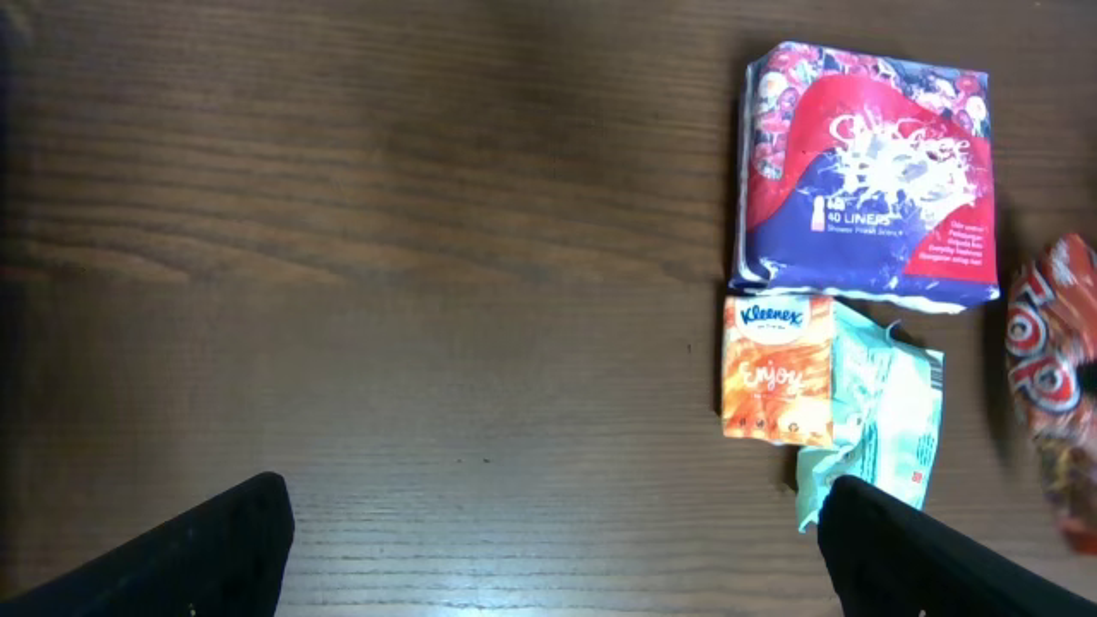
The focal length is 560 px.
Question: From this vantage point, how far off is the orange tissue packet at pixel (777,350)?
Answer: 28.8 centimetres

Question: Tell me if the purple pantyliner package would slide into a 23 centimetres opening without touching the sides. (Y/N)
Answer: Y

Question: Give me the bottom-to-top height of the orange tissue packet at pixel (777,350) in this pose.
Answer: 3.2 centimetres

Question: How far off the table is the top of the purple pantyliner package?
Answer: 5.9 centimetres

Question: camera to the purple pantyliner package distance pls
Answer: 27.0 centimetres

